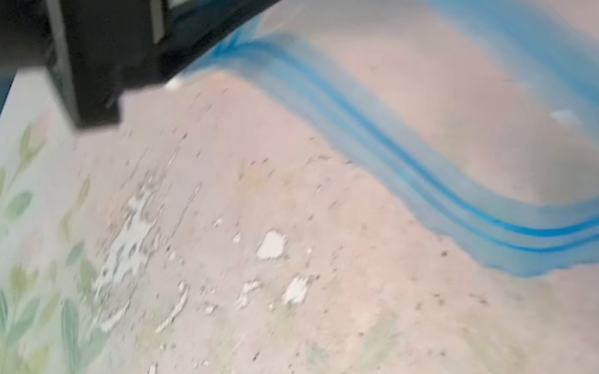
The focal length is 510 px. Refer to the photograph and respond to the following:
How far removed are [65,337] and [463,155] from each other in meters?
0.358

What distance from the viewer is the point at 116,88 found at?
0.155 m

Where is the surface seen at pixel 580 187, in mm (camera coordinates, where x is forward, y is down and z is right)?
(224, 0, 130)

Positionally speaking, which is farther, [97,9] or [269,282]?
[269,282]

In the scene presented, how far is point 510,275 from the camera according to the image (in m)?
0.233

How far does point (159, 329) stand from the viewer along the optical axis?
1.224 ft

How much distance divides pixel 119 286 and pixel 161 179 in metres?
0.085

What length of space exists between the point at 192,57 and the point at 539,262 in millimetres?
172

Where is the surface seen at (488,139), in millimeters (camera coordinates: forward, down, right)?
(257, -23, 100)

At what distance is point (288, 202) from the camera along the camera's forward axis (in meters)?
0.329

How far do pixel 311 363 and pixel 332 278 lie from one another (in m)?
0.045

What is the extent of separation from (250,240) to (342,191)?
0.245 ft

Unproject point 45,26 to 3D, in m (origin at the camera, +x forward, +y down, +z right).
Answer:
(0.151, -0.043, -0.072)

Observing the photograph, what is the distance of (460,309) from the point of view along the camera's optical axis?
24.4 cm

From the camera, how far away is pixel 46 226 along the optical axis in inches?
20.18

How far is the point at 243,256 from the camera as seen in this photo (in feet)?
1.118

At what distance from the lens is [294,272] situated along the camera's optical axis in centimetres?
31.1

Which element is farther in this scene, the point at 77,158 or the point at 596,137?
the point at 77,158

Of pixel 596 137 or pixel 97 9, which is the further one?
pixel 596 137

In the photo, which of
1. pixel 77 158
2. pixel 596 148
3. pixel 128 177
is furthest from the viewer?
pixel 77 158

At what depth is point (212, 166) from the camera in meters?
0.386

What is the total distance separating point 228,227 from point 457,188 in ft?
0.540

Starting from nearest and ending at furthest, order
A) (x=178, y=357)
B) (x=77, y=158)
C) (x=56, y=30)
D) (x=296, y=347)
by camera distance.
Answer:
(x=56, y=30), (x=296, y=347), (x=178, y=357), (x=77, y=158)
